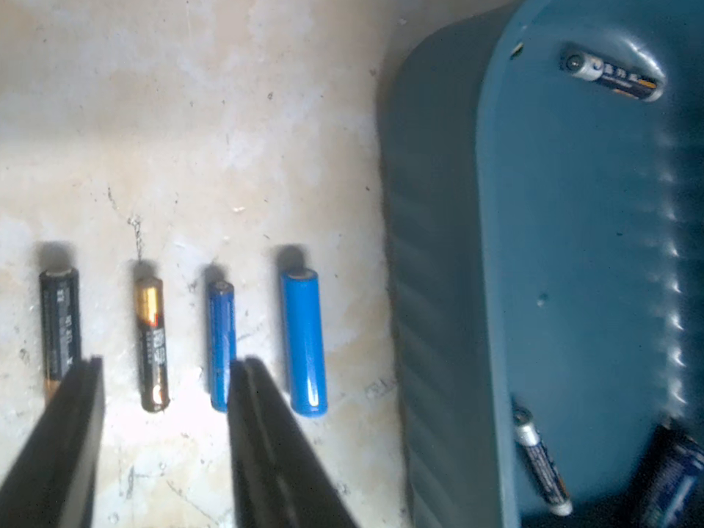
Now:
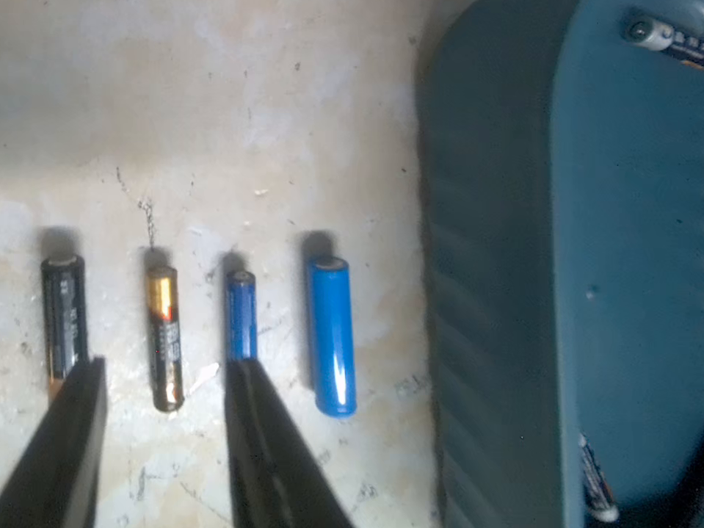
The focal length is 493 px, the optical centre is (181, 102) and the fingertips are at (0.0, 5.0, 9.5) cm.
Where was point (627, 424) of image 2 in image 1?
[578, 423]
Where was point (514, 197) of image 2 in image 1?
[455, 211]
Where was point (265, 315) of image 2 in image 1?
[243, 322]
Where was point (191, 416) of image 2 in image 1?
[176, 417]
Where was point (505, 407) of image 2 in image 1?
[459, 407]
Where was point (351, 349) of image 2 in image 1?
[322, 354]
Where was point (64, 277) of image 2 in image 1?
[60, 286]
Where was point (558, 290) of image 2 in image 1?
[488, 296]
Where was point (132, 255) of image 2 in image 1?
[122, 267]
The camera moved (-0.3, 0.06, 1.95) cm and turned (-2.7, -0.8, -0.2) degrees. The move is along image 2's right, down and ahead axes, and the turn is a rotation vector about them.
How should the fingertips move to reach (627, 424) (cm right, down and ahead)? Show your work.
In image 1: (578, 423)
Lens distortion: small
Corrected for the turn = (578, 423) rotated by (2.7, 0.8, 0.2) degrees = (577, 396)
Shift in x = 577 - 627 = -50 px
Pixels from centre = 577 - 181 = 396 px
Depth = (focal length · move right - pixels from centre · move ahead) / shift = (493 · (-0.3) - 396 · 1.95) / (-50) = (-147.9 - 772.2) / (-50) = -920.1 / (-50) = 18.4 cm
Right of the camera ≈ 16.8 cm
Down from the camera ≈ 11.3 cm
Offset = (right, down, depth) - fingertips = (16.8, 11.3, 18.4) - (0.0, 5.0, 9.5) = (16.8, 6.3, 8.9) cm
Between the fingers? no
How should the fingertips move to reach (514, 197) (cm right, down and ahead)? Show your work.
In image 1: (455, 211)
Lens distortion: small
Corrected for the turn = (455, 211) rotated by (2.7, 0.8, 0.2) degrees = (461, 189)
Shift in x = 461 - 514 = -53 px
Pixels from centre = 461 - 181 = 280 px
Depth = (focal length · move right - pixels from centre · move ahead) / shift = (493 · (-0.3) - 280 · 1.95) / (-53) = (-147.9 - 546) / (-53) = -693.9 / (-53) = 13.1 cm
Right of the camera = (x - centre x) · depth / focal length = (514 - 181) · 13.1 / 493 = 8.8 cm
Down from the camera = (y - centre y) · depth / focal length = (197 - 102) · 13.1 / 493 = 2.5 cm
Offset = (right, down, depth) - fingertips = (8.8, 2.5, 13.1) - (0.0, 5.0, 9.5) = (8.8, -2.5, 3.6) cm
Between the fingers? no
